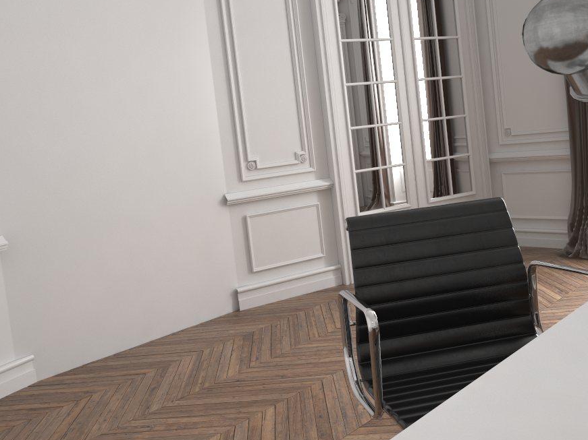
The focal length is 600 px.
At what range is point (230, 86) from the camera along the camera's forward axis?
13.4ft

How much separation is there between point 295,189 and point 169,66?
1229 mm

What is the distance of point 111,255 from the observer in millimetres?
3598

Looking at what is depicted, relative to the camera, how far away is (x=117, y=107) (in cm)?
358

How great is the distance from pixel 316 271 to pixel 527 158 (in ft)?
6.70

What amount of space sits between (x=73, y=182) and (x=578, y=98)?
347 cm

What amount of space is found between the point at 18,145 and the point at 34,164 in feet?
0.43

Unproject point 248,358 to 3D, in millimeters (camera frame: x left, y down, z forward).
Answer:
(242, 742, 3304)

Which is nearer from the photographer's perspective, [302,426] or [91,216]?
[302,426]

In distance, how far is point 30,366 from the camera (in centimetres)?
332

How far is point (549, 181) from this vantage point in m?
4.85

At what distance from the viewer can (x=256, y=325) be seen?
3844 mm

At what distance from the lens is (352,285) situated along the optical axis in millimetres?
4518

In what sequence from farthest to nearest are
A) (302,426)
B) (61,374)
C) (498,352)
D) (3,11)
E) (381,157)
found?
(381,157)
(61,374)
(3,11)
(302,426)
(498,352)

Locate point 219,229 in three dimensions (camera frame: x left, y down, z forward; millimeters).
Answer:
(506, 62, 4114)

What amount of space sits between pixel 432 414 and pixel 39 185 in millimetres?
2937

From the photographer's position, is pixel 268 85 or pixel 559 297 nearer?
pixel 559 297

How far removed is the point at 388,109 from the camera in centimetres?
464

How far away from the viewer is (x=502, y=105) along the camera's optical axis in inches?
197

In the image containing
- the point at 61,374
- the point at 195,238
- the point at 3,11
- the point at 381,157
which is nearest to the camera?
the point at 3,11

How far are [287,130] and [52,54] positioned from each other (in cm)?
167

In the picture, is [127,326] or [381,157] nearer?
[127,326]

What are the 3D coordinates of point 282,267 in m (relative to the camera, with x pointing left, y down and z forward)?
(0.08, 0.34, 4.38)
